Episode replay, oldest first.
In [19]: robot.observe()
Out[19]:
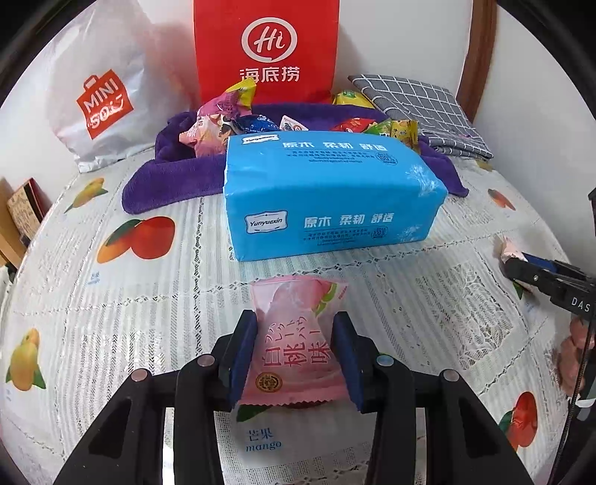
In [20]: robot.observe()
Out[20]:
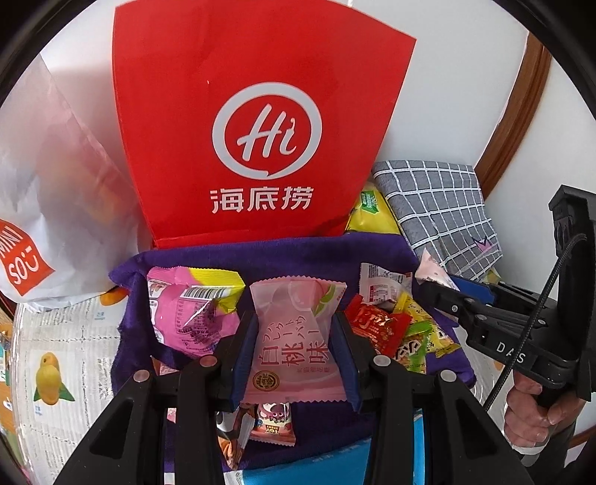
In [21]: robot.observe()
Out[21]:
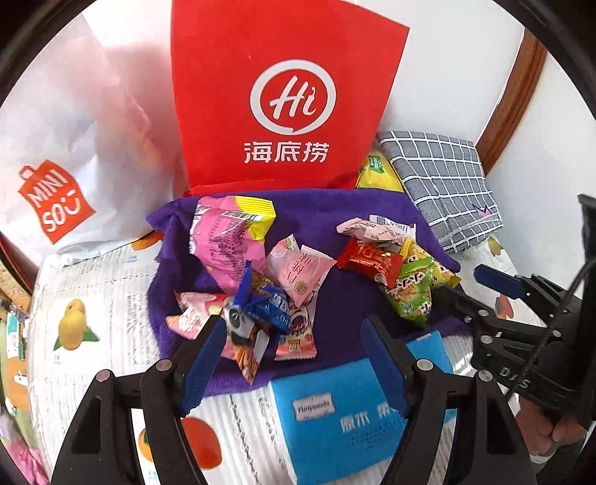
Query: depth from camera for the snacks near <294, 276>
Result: About 20.7cm
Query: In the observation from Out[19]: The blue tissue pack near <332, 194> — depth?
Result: About 12.5cm
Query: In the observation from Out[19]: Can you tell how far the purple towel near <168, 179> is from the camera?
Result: About 17.6cm
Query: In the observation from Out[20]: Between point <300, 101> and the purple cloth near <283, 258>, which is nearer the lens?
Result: Point <300, 101>
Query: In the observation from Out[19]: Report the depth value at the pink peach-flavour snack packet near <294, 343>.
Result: About 10.0cm
